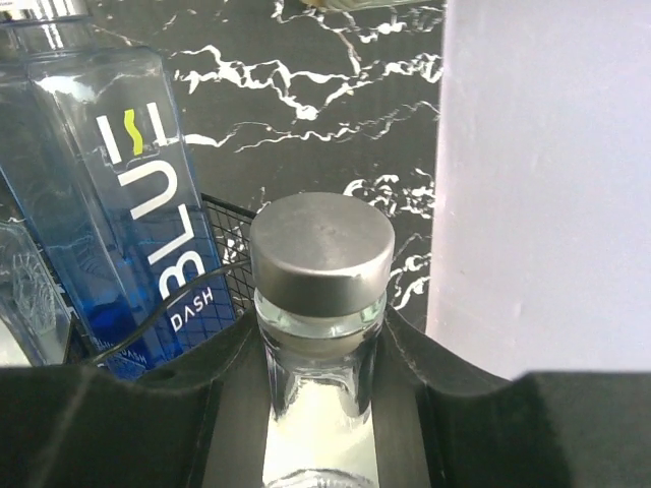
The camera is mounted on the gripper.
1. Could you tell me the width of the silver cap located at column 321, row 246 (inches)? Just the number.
1.3
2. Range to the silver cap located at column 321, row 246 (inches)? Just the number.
3.6
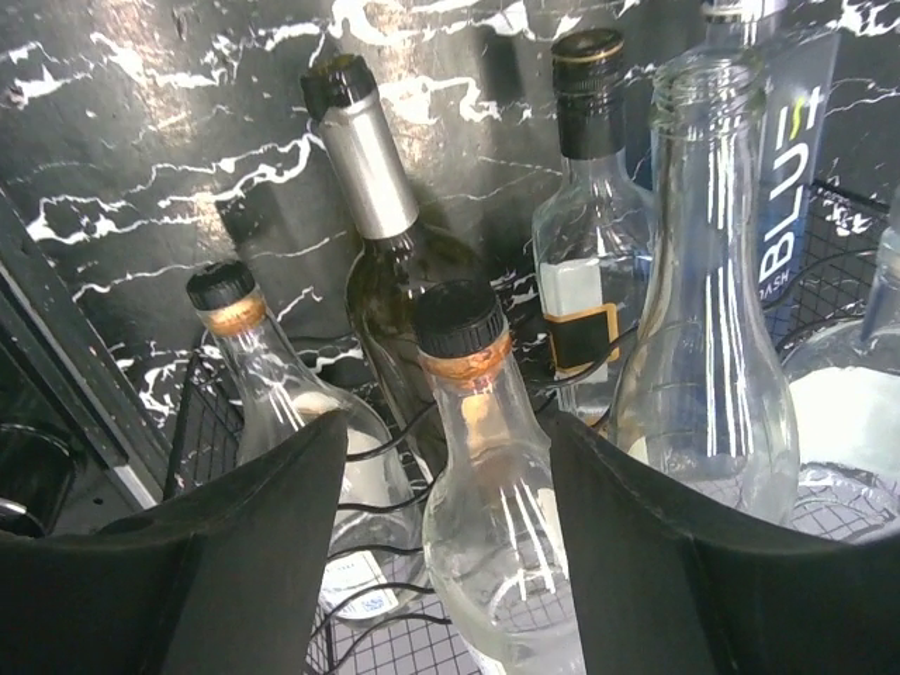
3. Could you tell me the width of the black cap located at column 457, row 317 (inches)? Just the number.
1.0
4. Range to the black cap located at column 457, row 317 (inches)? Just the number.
6.5
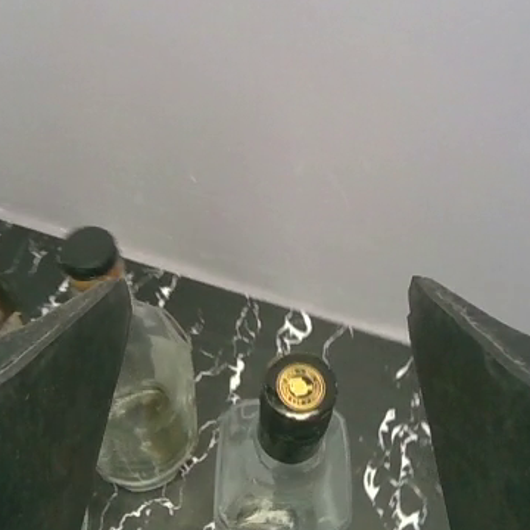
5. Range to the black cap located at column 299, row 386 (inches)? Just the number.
8.6
